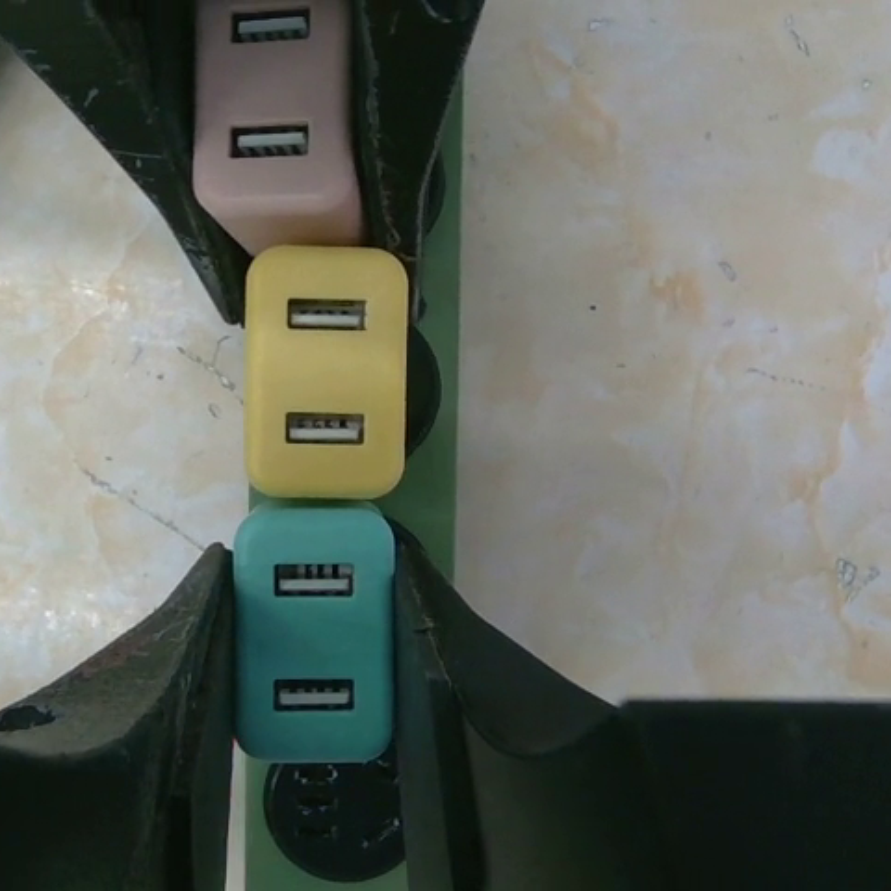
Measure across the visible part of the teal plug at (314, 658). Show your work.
True span ≈ 4.0 cm
Endpoints: (314, 505), (314, 761)
Span in pixels = 761 - 505 = 256 px
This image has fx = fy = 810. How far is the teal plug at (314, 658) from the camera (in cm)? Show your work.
Distance = focal length * true span / span in pixels = 810 * 4.0 / 256 = 12.7 cm
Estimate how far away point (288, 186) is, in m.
0.12
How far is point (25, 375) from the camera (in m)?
0.20
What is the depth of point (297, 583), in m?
0.12
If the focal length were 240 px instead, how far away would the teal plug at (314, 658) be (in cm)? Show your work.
Distance = focal length * true span / span in pixels = 240 * 4.0 / 256 = 3.8 cm
